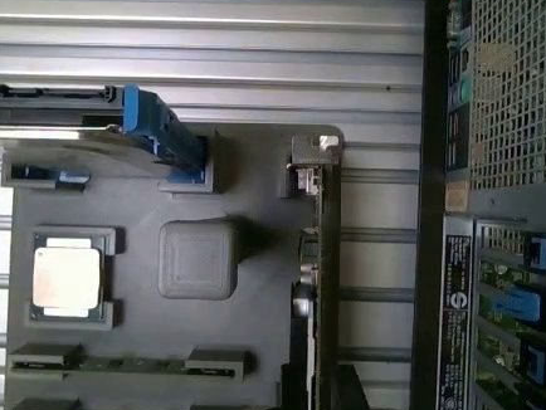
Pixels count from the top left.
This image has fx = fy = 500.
### How far off is the holder at (x=108, y=313) from whoever took this picture? In centimetres, please.
The camera's distance to the holder at (x=108, y=313) comes out to 31.8 cm.

### How far from the camera would you say pixel (x=451, y=145) is? In centimetres, please.
The camera sees pixel (x=451, y=145) at a depth of 30.4 cm.

### From where the camera sits, does pixel (x=488, y=394) lie nearer than the case at (x=506, y=133)?
no

